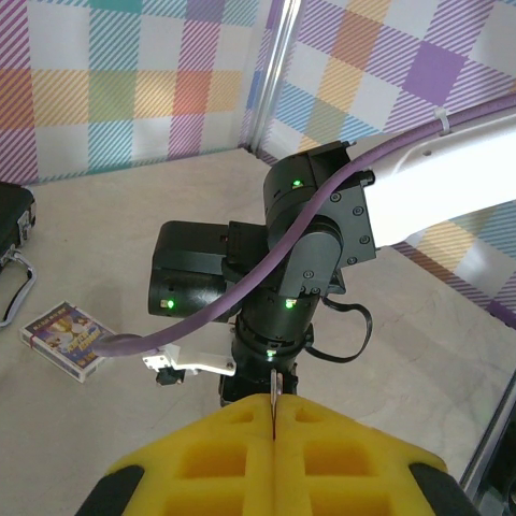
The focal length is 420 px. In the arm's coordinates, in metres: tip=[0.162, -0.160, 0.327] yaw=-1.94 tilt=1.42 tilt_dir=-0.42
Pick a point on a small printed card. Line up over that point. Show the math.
Small printed card: at (63, 340)
Going straight down, the gripper lands: below the picture
Offset right in the picture ≈ -0.143 m
Offset up in the picture ≈ 0.256 m
Picture right, in the arm's axes = (cos(yaw), sin(yaw)) = (cos(-1.94), sin(-1.94)) = (-0.361, -0.933)
Picture up, in the arm's axes = (-sin(yaw), cos(yaw)) = (0.933, -0.361)
Move = offset right × picture right + offset up × picture up = -0.143 × (-0.361, -0.933) + 0.256 × (0.933, -0.361) = (0.290, 0.041) m
New position = tip + move = (0.162, -0.160) + (0.290, 0.041) = (0.452, -0.119) m
Length of the move = √(0.290² + 0.041²) = 0.293 m
Lined up before moving (within 0.02 m)? 0.293 ≥ 0.02, so no
